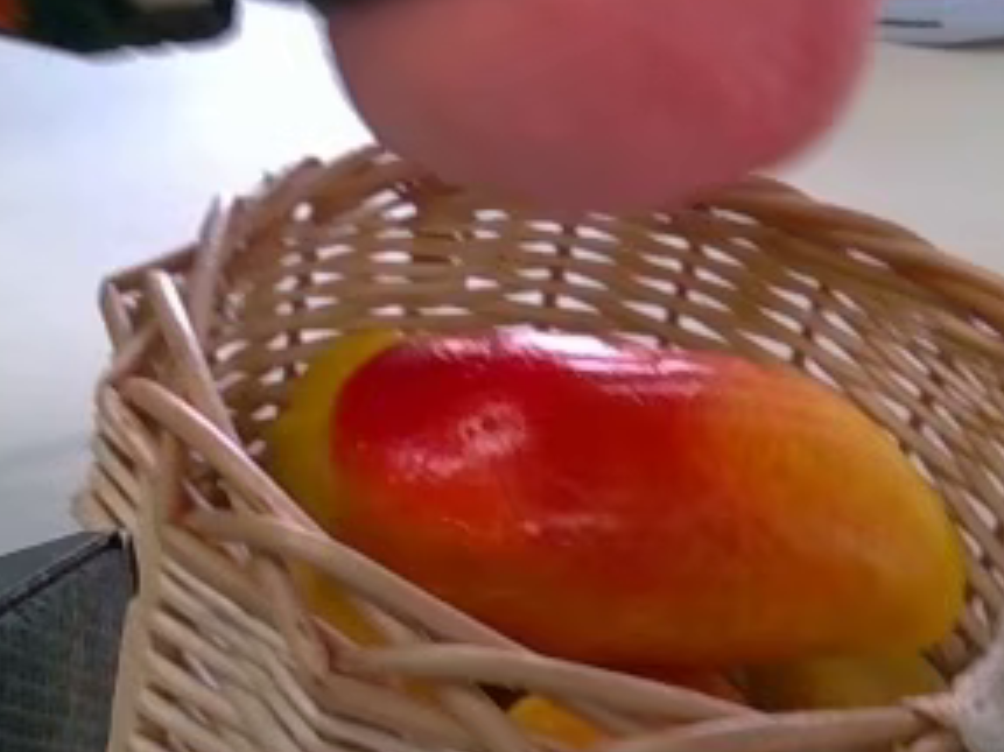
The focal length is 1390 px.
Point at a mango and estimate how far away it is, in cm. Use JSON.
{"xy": [631, 508], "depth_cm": 25.3}
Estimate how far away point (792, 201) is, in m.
0.328
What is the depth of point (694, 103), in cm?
21.2
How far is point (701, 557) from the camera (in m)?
0.257
